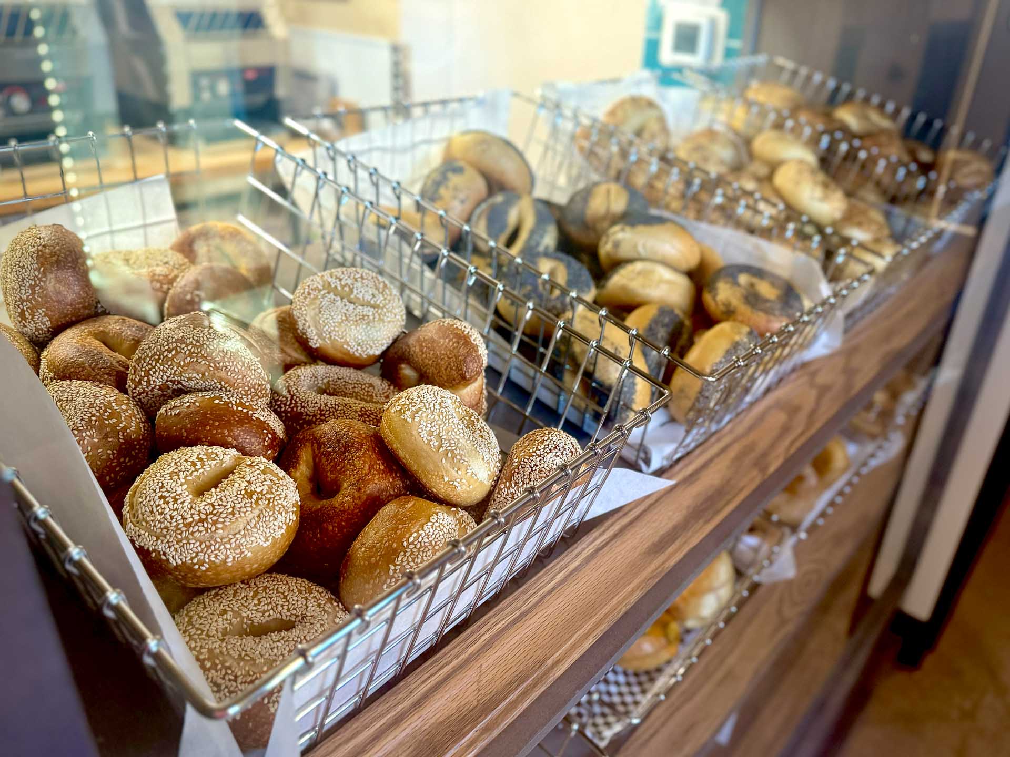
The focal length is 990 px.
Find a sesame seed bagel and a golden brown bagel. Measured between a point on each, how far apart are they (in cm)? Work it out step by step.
Sesame seed bagel: pixel (211, 516), depth ≈ 58.5 cm
Golden brown bagel: pixel (337, 492), depth ≈ 65.6 cm
Difference in the image plane ≈ 6.3 cm
Depth difference = 65.6 − 58.5 = 7.1 cm
Total distance = √(difference in the image plane² + depth difference²) = √(6.3² + 7.1²) = 9.5 cm
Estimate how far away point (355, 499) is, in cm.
65.0
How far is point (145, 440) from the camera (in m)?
0.631
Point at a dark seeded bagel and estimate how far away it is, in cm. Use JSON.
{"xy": [751, 298], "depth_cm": 92.5}
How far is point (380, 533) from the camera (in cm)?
62.6
